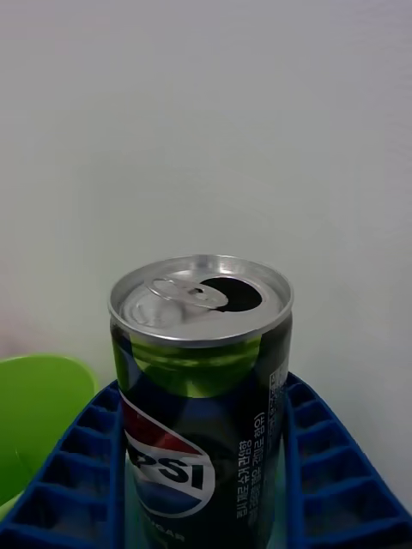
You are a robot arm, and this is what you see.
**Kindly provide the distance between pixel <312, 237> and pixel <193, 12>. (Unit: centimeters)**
About 16.7 centimeters

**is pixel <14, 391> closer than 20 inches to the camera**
Yes

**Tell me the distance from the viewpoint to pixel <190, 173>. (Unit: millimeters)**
About 252 millimeters

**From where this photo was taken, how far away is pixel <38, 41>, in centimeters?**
About 26.4 centimeters

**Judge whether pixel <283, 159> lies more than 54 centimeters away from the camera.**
No

